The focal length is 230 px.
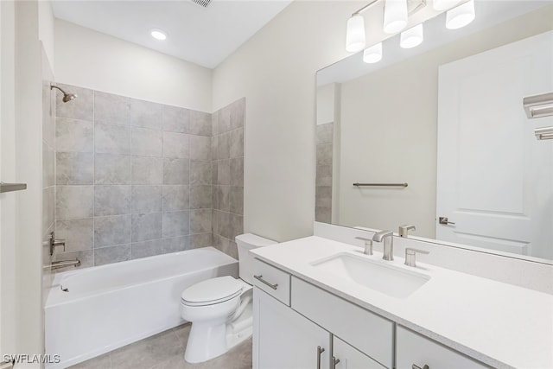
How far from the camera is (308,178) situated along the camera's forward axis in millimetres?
1668

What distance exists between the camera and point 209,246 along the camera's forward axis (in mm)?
2852

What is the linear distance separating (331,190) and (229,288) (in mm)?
1047

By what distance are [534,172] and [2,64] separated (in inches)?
76.7

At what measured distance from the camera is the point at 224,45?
7.63 feet

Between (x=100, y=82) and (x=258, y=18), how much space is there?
1.56 meters

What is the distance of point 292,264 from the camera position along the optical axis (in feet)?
3.45

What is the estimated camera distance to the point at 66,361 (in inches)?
61.0

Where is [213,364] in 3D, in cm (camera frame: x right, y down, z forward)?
(-42, 121, 158)

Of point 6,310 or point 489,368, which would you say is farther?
point 6,310

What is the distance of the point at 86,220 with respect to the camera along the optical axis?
6.98ft

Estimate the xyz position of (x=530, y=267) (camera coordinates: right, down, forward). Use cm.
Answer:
(90, 29, 83)

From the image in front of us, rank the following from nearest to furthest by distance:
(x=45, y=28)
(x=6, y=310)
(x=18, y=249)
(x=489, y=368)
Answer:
(x=489, y=368) → (x=6, y=310) → (x=18, y=249) → (x=45, y=28)

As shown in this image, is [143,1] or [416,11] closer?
[416,11]

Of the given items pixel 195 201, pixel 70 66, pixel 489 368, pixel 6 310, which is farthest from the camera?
pixel 195 201

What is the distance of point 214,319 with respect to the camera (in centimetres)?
163

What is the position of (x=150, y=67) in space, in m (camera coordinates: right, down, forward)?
(-1.30, -1.21, 2.43)

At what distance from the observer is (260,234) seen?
6.93ft

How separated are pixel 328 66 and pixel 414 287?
132 cm

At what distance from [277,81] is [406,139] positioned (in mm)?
1151

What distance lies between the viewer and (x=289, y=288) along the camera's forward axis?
1016mm

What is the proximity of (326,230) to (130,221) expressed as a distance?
6.43 feet

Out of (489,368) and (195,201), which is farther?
(195,201)
